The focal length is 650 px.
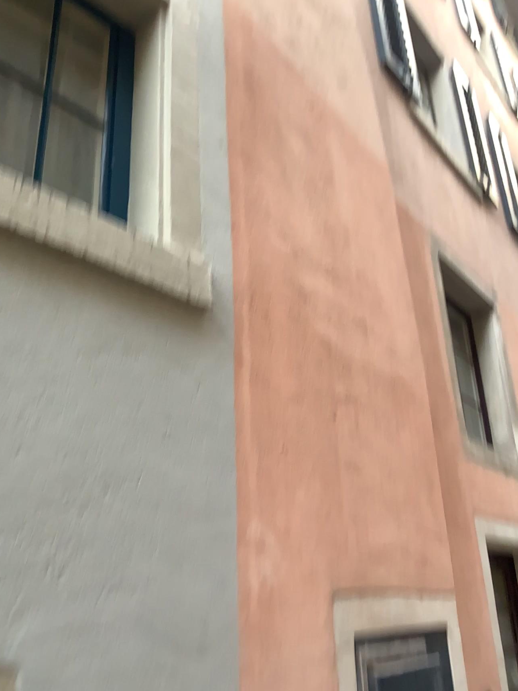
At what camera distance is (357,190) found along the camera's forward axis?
3.11m

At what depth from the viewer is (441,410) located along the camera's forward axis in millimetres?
3296

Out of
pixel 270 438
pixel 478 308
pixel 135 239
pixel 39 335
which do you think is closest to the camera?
pixel 39 335

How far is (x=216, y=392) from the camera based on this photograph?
6.00 ft

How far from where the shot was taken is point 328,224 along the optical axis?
8.84 ft

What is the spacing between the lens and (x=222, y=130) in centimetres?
225

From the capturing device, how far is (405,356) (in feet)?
9.73

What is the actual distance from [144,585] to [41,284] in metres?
0.73

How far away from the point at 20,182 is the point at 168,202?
0.41m

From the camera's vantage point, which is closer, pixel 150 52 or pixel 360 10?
pixel 150 52

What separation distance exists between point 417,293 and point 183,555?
2.44 metres

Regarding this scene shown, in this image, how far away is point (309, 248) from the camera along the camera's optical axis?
2.50 metres

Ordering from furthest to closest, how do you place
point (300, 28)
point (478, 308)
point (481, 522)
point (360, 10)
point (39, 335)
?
point (478, 308)
point (360, 10)
point (481, 522)
point (300, 28)
point (39, 335)

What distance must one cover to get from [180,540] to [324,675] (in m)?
0.65

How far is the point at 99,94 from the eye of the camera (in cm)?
213

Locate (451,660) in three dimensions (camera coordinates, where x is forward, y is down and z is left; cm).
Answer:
(247, 121, -74)

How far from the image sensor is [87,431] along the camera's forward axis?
4.84 feet

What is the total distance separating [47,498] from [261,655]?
730 mm

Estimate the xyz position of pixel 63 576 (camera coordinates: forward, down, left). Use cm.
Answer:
(134, 48, 40)

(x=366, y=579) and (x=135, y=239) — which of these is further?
(x=366, y=579)

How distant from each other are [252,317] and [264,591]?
82 cm

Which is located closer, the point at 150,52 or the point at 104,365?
the point at 104,365

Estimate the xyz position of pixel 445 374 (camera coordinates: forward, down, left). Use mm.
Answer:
(3546, 161, -1025)
